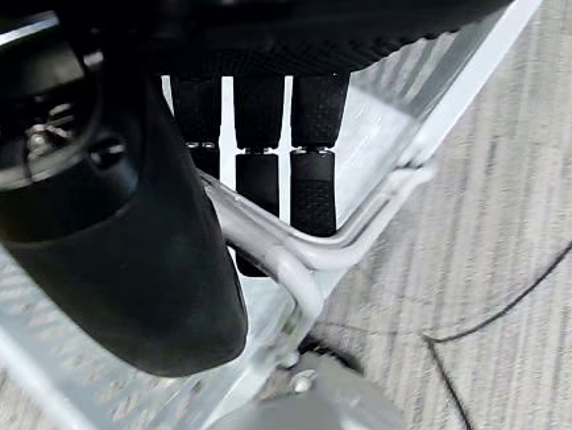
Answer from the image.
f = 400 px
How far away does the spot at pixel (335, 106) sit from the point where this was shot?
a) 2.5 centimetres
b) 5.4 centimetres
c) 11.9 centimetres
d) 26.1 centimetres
c
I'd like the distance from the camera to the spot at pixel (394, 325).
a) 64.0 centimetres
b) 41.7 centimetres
a
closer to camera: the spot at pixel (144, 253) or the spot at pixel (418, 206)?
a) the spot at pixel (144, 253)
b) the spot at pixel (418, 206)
a
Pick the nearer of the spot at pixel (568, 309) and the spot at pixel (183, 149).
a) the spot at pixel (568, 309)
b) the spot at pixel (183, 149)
b
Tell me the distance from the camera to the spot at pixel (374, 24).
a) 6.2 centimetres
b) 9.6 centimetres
a
